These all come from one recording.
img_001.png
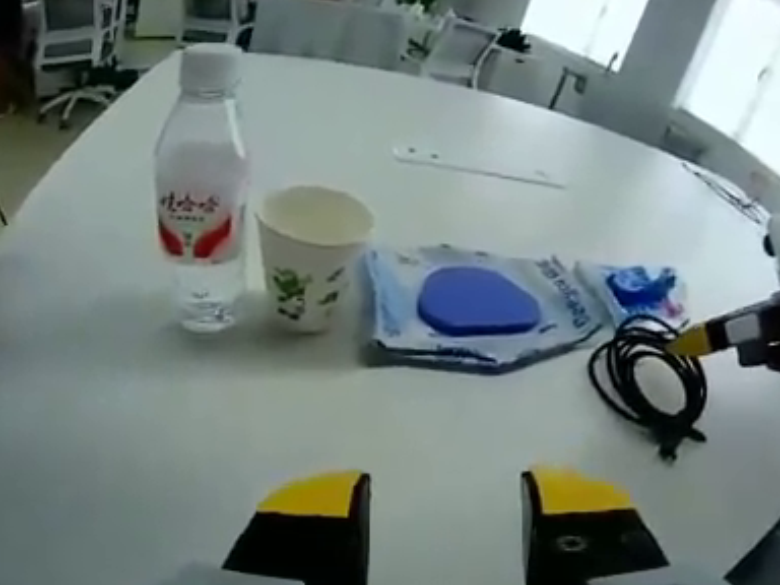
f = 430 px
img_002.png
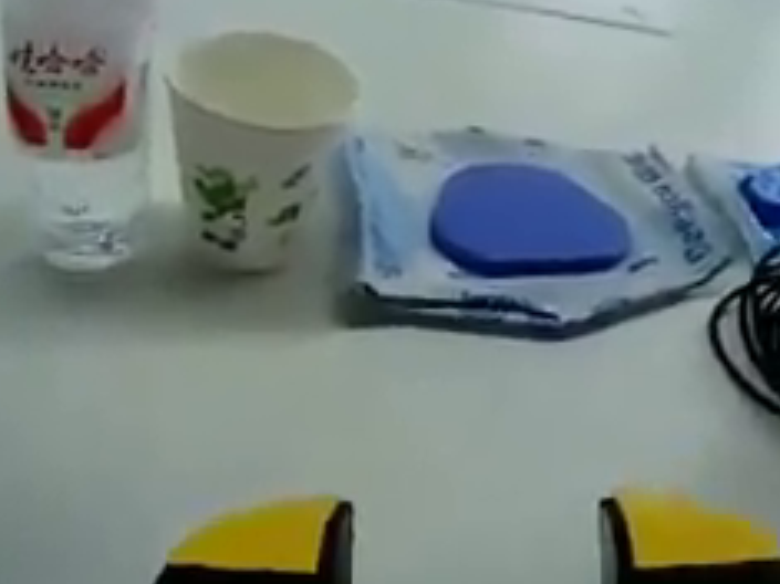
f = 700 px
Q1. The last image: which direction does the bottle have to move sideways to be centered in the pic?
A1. right

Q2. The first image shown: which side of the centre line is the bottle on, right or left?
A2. left

